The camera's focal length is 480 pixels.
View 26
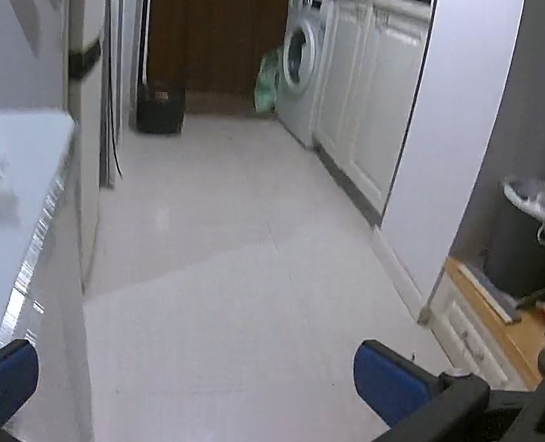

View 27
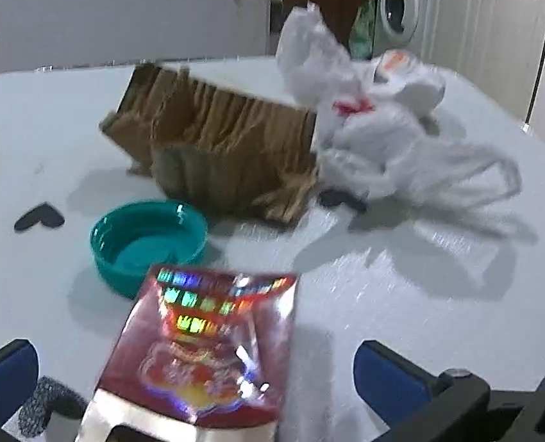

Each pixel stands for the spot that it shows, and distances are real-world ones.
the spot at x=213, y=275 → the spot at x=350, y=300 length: 0.07 m
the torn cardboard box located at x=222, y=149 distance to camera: 0.21 m
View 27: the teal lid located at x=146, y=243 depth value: 0.21 m
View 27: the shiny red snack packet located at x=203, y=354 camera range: 0.14 m
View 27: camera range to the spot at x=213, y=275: 0.16 m
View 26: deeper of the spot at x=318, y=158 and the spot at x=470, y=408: the spot at x=318, y=158
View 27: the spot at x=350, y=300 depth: 0.20 m
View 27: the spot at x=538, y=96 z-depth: 1.53 m
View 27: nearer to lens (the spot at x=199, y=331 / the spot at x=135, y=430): the spot at x=135, y=430
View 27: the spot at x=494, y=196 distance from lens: 0.27 m
